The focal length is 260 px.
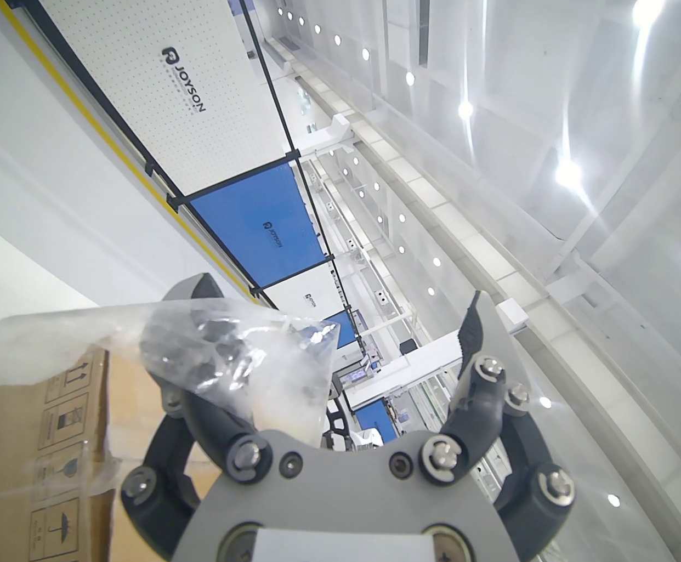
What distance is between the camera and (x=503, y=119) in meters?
7.044

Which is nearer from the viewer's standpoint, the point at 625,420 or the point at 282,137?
the point at 282,137

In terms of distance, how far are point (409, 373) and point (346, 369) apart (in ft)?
6.681

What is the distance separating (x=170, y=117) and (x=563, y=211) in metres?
8.688

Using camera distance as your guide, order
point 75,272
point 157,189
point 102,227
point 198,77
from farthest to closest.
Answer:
1. point 157,189
2. point 198,77
3. point 102,227
4. point 75,272

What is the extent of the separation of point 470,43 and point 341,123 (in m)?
5.766

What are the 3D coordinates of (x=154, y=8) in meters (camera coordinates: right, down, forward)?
(-1.051, -1.527, 1.336)

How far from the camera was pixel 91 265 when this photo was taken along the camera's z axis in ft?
3.816

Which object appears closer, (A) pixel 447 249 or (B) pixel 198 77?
(B) pixel 198 77

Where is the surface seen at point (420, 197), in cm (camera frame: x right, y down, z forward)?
(304.3, -317.9, 988.5)

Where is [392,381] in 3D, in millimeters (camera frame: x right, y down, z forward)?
(1501, 2917, 7498)

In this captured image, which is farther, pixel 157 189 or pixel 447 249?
pixel 447 249

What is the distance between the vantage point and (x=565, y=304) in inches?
273.27

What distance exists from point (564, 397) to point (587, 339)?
1858mm

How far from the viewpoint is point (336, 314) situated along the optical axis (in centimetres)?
457.9

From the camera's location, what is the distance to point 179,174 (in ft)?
6.801

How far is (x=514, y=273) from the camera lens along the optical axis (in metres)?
7.908

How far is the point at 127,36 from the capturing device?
1387mm

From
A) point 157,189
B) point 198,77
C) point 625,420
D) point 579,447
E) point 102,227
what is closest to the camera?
point 102,227

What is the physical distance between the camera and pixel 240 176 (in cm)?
226.6

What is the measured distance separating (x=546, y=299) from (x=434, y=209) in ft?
15.226

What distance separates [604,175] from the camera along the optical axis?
535.6cm

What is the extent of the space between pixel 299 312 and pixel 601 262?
7612 mm
